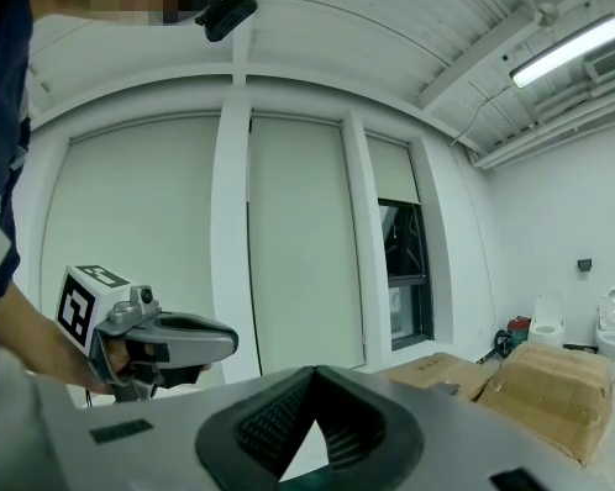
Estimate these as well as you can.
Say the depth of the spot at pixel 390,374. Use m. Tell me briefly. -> Close to 0.84 metres.
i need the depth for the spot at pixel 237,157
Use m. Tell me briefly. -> Maybe 1.10 metres.
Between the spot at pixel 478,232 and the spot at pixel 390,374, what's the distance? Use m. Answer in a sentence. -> That's roughly 1.84 metres.
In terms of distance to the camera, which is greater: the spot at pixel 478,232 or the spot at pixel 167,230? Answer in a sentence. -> The spot at pixel 478,232 is the more distant one.
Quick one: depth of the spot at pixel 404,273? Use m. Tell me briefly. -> 1.69 metres.
